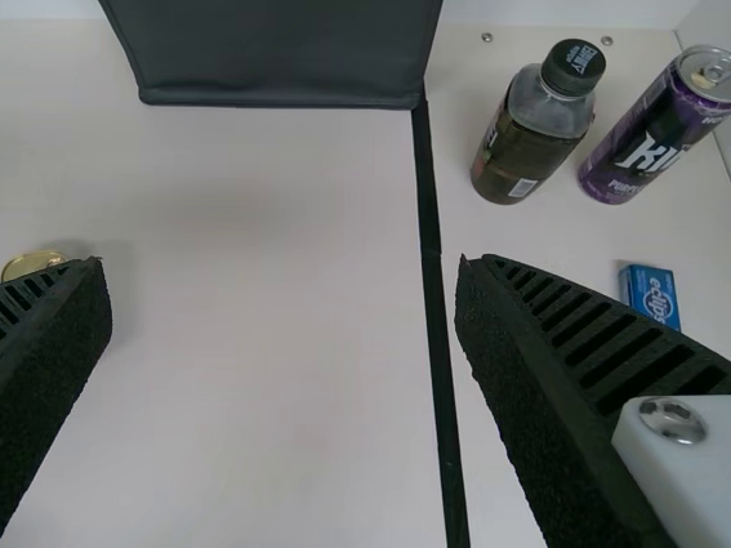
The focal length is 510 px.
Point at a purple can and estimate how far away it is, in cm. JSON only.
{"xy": [686, 102], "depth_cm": 37.3}
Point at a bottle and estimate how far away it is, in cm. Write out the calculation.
Pixel: (543, 116)
Edge pixels: (502, 103), (578, 141)
Size in the image = sqrt((578 - 502)**2 + (141 - 103)**2) = 85 px
True size ~ 6.5 cm
Distance from the camera = focal length * true size / size in the image = 510 * 6.5 / 85 = 39.0 cm
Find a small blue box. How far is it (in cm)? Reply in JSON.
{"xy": [646, 286], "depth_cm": 43.9}
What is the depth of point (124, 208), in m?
0.49
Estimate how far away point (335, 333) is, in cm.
44.2
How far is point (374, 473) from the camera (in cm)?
39.5
